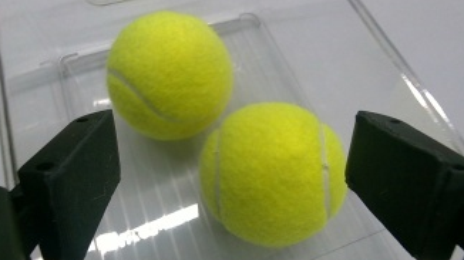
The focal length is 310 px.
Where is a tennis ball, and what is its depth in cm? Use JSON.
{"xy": [168, 61], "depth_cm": 13.9}
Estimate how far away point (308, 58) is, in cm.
22.2
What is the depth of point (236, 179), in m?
0.126
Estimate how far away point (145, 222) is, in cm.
16.9
